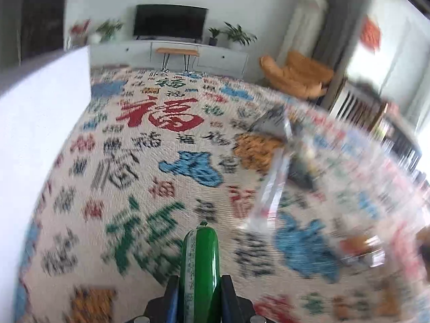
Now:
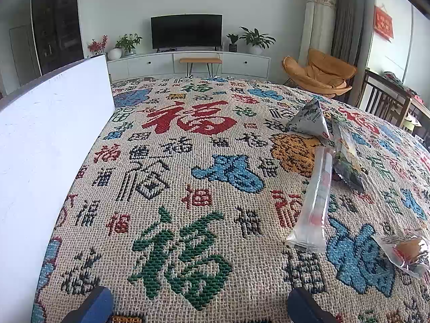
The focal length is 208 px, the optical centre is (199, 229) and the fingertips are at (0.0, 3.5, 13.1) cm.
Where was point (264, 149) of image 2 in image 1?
[226, 148]
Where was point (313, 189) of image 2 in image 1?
[267, 186]
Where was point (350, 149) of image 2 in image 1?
[310, 152]
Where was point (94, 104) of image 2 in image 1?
[73, 95]
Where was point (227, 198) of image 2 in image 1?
[189, 191]
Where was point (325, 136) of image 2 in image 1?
[285, 138]
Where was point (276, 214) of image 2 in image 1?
[231, 206]
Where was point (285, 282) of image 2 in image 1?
[237, 264]
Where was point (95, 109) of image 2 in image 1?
[74, 100]
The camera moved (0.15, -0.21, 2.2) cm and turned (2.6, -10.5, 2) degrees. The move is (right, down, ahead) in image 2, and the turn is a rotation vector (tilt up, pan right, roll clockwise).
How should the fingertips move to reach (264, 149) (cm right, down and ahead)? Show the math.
Match in image 1: (226, 148)
Lens distortion: too large to triangulate
Estimated depth ≈ 20.0 cm
Right of the camera ≈ 6.9 cm
Down from the camera ≈ -8.4 cm
From the fingertips = (right, down, depth) − fingertips = (6.9, -8.4, 20.0) − (0.0, 3.5, 13.1) = (6.9, -11.9, 6.9) cm
Would closing now pinch that exact spot? no
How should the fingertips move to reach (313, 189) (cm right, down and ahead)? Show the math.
Match in image 1: (267, 186)
Lens distortion: too large to triangulate
Estimated depth ≈ 14.4 cm
Right of the camera ≈ 9.0 cm
Down from the camera ≈ -3.1 cm
From the fingertips = (right, down, depth) − fingertips = (9.0, -3.1, 14.4) − (0.0, 3.5, 13.1) = (9.0, -6.6, 1.3) cm
Would closing now pinch that exact spot? no
